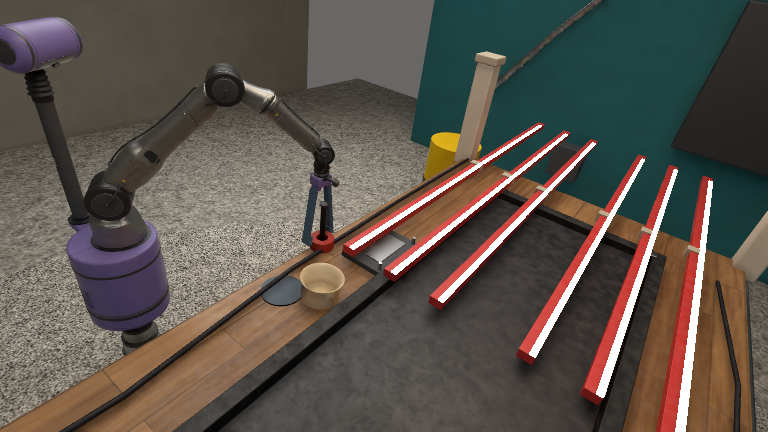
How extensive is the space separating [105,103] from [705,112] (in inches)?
225.95

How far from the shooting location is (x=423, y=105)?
16.877 feet

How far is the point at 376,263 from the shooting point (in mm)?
1792

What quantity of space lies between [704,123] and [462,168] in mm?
2203

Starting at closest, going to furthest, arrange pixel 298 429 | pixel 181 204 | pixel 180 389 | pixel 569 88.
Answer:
pixel 298 429 < pixel 180 389 < pixel 181 204 < pixel 569 88

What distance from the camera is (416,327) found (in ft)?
4.997

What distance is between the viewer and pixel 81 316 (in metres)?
2.484

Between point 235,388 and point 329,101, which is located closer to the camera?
point 235,388

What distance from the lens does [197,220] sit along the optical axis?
342.3 centimetres

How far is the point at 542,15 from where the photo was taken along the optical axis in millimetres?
3980

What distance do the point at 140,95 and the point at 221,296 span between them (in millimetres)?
3229

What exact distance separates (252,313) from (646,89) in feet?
12.722

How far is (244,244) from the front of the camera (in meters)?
3.240

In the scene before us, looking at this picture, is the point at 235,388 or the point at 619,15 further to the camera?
the point at 619,15

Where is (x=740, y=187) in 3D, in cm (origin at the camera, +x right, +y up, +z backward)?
(307.0, 24.5, -355.6)

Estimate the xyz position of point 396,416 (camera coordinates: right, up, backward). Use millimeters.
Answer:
(37, -594, -1222)

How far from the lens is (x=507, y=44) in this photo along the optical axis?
4273 mm

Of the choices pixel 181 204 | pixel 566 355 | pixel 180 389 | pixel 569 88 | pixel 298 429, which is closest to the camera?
pixel 298 429

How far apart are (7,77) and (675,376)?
529.7 centimetres

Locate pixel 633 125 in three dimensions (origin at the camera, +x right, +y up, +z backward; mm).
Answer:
(2334, 847, -3864)

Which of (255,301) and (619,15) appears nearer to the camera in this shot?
(255,301)

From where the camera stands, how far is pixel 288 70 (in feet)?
20.626

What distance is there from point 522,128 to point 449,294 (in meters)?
3.429
